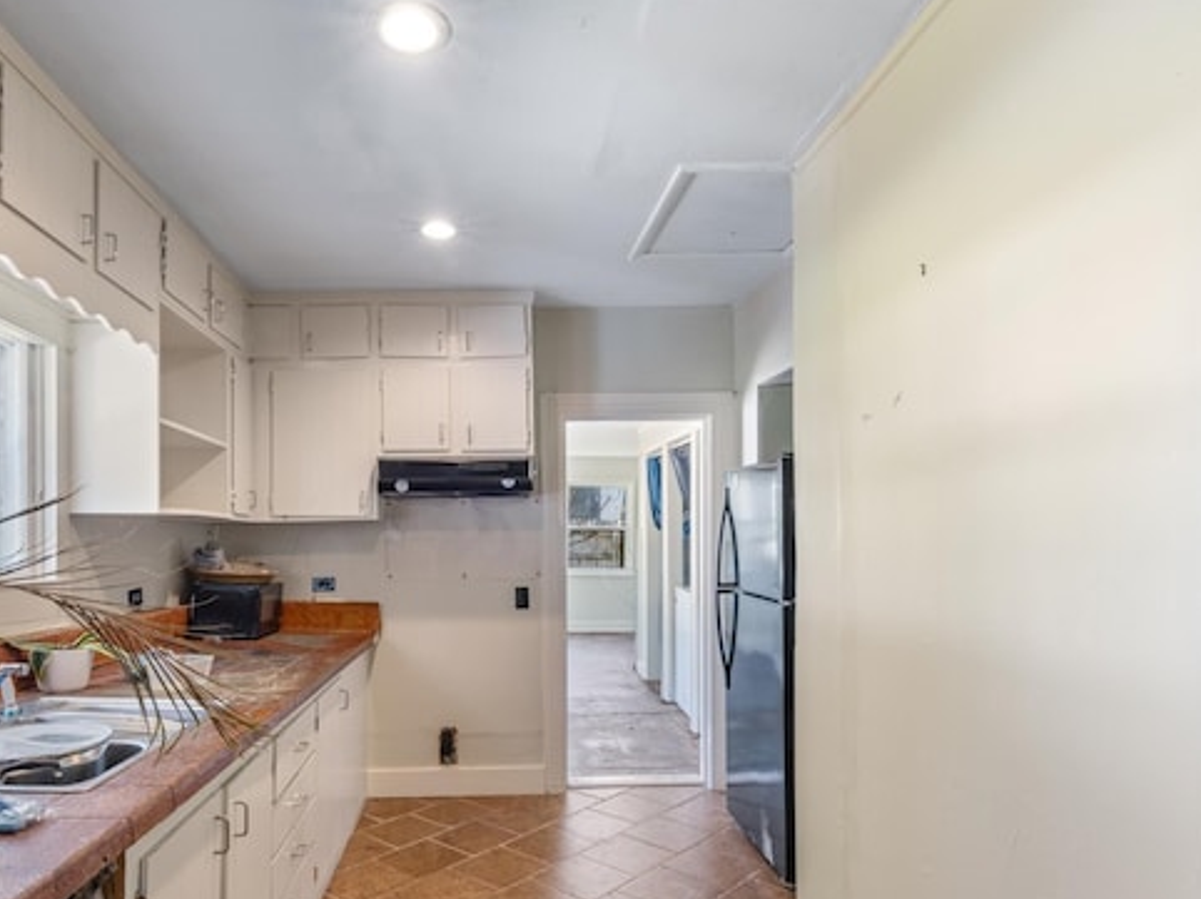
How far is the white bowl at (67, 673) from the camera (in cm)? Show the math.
Opposite edges: (32, 670), (93, 670)
Real size: about 17.5 cm
Size in the image = 93 - 32 = 61 px
Focal length: about 750 px
Depth = focal length * real size / size in the image = 750 * 17.5 / 61 = 215.2 cm
